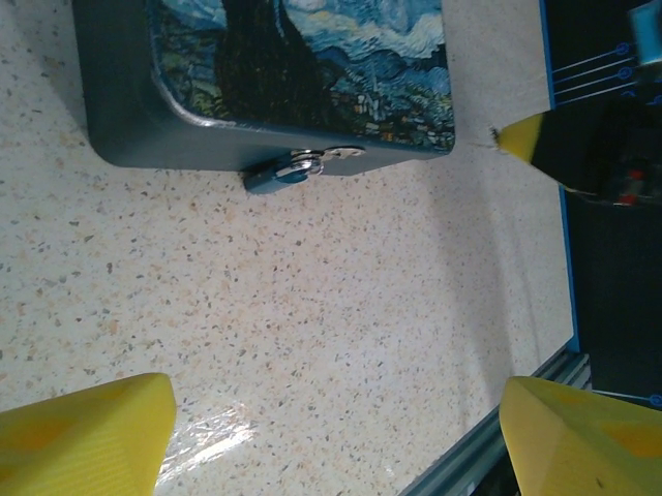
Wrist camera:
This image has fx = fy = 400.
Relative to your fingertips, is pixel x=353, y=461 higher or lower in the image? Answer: lower
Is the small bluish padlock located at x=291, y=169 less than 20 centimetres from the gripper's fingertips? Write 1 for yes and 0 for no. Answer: 1
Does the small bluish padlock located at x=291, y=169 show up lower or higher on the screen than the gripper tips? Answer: higher
